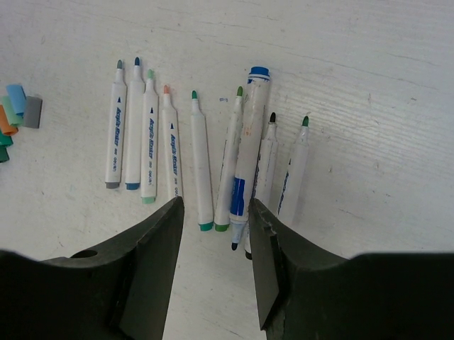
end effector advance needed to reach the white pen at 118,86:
124 mm
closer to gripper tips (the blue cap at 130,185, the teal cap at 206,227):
the teal cap
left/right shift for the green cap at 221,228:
2 mm to the right
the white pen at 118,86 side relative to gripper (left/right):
left
